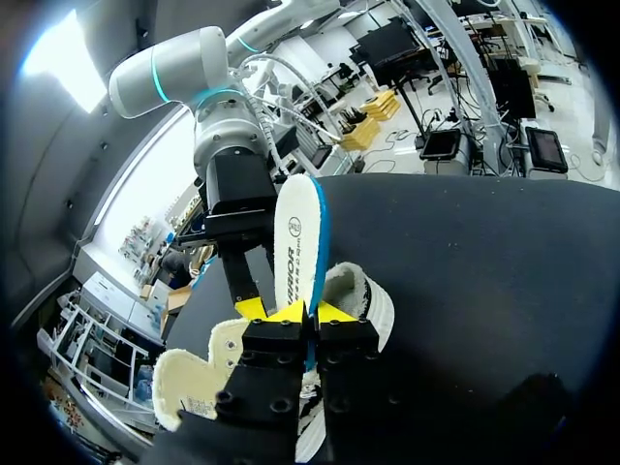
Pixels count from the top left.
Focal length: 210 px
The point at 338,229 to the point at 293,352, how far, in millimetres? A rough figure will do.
222
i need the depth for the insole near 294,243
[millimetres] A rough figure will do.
122
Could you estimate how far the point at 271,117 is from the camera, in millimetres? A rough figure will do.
1782
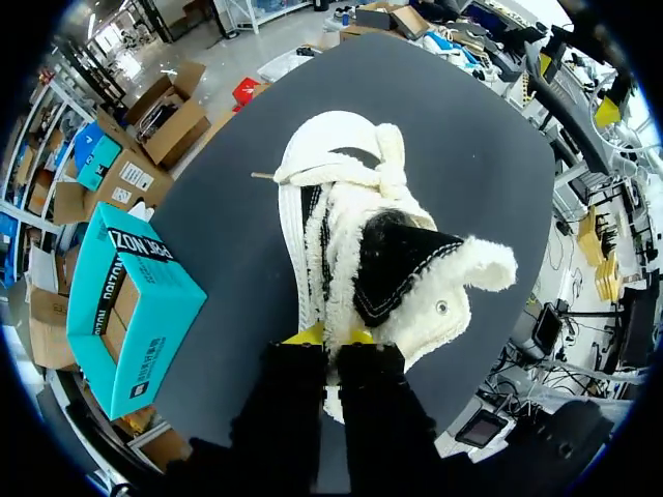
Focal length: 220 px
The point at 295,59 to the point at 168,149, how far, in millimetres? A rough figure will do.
986
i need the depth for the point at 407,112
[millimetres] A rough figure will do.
359
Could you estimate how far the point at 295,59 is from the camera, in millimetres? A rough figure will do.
1042
